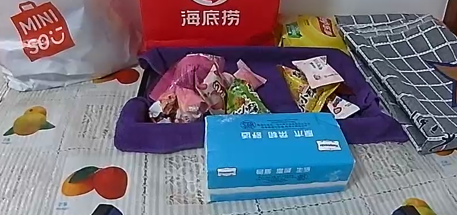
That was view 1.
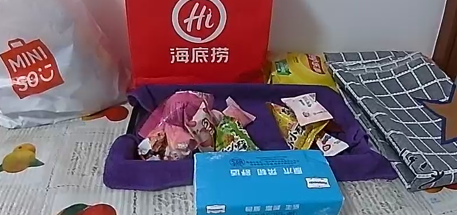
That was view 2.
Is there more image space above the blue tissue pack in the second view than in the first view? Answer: yes
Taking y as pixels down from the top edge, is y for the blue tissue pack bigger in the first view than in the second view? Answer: no
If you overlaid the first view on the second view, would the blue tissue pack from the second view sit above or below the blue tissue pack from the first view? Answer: below
